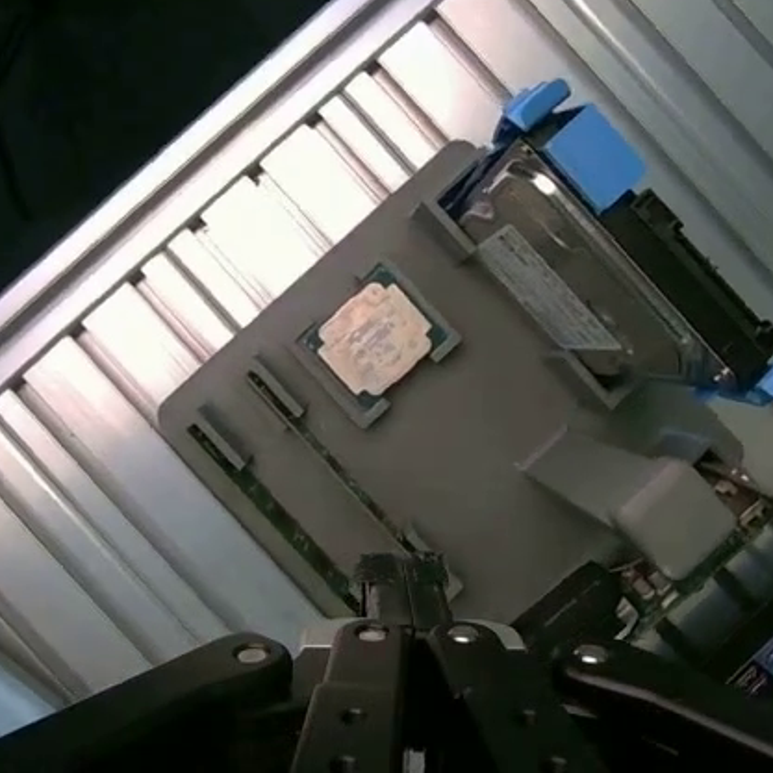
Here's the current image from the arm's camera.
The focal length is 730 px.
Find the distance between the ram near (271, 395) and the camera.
Around 33.7 centimeters.
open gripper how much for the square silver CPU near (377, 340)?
4.9 centimeters wide.
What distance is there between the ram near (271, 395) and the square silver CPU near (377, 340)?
Roughly 5.6 centimeters in a straight line.
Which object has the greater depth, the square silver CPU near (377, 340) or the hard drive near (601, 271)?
The square silver CPU is further away.
